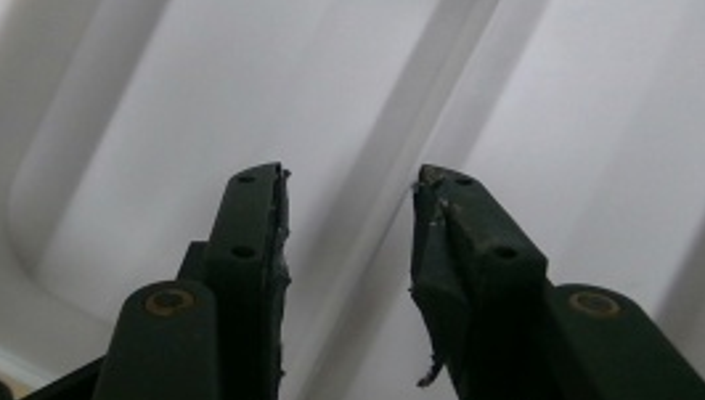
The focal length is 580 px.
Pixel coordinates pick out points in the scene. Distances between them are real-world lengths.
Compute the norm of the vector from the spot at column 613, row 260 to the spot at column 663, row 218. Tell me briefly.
roughly 1.5 centimeters
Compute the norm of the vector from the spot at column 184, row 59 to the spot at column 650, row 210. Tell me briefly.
roughly 10.8 centimeters
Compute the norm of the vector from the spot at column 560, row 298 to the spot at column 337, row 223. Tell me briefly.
roughly 6.1 centimeters
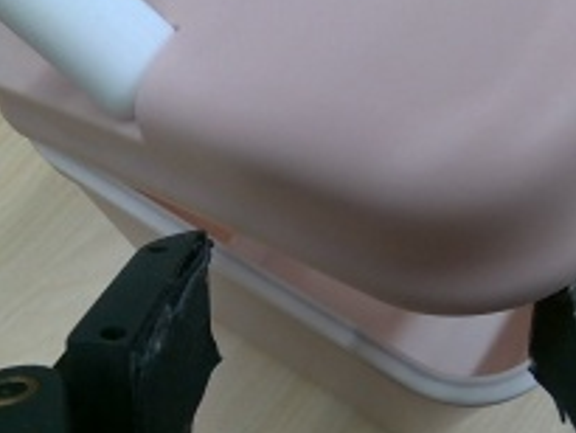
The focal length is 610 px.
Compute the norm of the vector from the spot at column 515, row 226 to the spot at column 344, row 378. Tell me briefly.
roughly 14.5 centimeters
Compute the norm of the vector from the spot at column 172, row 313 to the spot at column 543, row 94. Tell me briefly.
roughly 5.9 centimeters
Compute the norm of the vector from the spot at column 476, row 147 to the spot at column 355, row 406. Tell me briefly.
roughly 18.7 centimeters
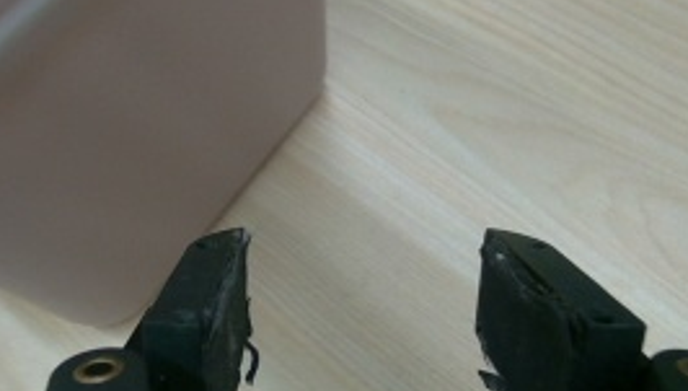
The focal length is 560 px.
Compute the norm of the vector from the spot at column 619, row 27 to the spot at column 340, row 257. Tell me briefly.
roughly 16.3 centimeters
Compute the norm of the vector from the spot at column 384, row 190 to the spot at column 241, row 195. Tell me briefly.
roughly 5.6 centimeters
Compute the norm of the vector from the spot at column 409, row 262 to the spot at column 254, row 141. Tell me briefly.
roughly 7.3 centimeters
